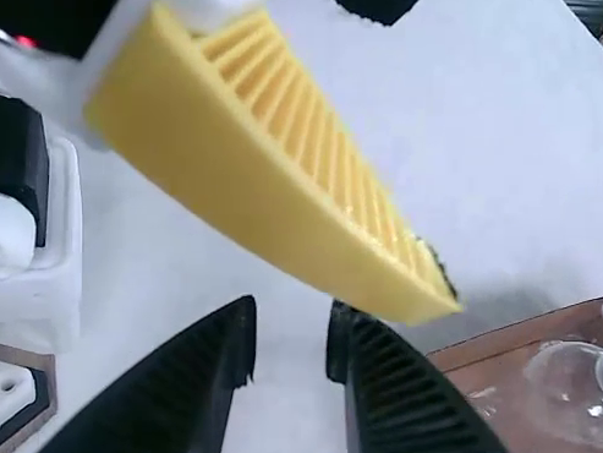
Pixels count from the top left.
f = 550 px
Operator: how far pixel (x=151, y=217) from pixel (x=409, y=115)
I need it in centimeters.
Robot: roughly 19.8 cm
Operator: how far pixel (x=478, y=447) from pixel (x=214, y=365)
I need it in centimeters.
Robot: roughly 4.9 cm
Operator: how far pixel (x=455, y=437) from pixel (x=426, y=376)
I need it in centimeters.
Robot: roughly 1.8 cm
Operator: Looking at this photo, what's the depth of pixel (x=478, y=447) in centimeters?
Robot: roughly 8.7 cm
Operator: What depth does the camera see pixel (x=394, y=152) at in centimeters?
Robot: roughly 36.6 cm
Operator: camera distance: pixel (x=151, y=217) less than pixel (x=455, y=437)? Write 1 for yes and 0 for no.
Robot: 0
Operator: Which one is more in the foreground, pixel (x=426, y=376) or pixel (x=409, y=115)?
Robot: pixel (x=426, y=376)
